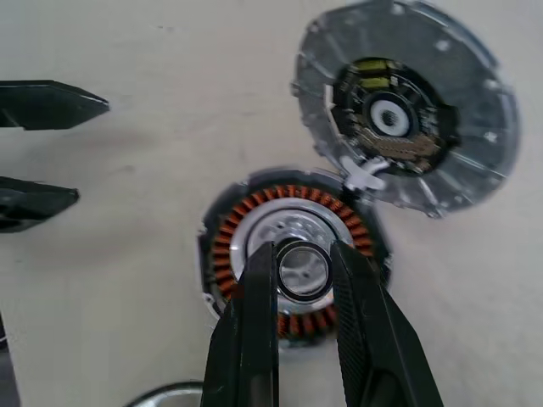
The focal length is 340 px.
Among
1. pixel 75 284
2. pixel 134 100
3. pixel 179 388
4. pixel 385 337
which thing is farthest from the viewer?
pixel 134 100

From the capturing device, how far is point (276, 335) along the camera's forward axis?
0.068m

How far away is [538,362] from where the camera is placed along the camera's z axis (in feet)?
0.483

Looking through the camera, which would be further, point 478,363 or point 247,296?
point 478,363

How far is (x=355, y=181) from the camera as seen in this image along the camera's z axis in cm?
16.4

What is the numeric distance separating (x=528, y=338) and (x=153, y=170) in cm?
22.1

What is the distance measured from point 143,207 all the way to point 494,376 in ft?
0.643

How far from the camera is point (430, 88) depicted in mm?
113

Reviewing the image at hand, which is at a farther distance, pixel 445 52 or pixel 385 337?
pixel 445 52

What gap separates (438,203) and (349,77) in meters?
0.063

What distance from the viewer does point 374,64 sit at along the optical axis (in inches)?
4.84

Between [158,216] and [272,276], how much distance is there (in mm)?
132

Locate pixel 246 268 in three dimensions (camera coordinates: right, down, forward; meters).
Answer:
(-0.005, 0.018, 0.087)

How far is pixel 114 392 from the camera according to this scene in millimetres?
144

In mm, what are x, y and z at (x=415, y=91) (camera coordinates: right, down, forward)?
(53, -38, 118)

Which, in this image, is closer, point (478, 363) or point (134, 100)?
point (478, 363)

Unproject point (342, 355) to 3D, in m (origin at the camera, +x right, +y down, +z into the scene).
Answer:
(0.018, 0.037, 0.078)

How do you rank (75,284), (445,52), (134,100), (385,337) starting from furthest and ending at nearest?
(134,100), (75,284), (445,52), (385,337)

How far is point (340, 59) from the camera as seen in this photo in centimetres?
13.2

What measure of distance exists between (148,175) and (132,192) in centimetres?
1.5

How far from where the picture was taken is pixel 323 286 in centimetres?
14.2

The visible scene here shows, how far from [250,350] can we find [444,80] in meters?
0.100

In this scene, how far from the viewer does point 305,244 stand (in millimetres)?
155
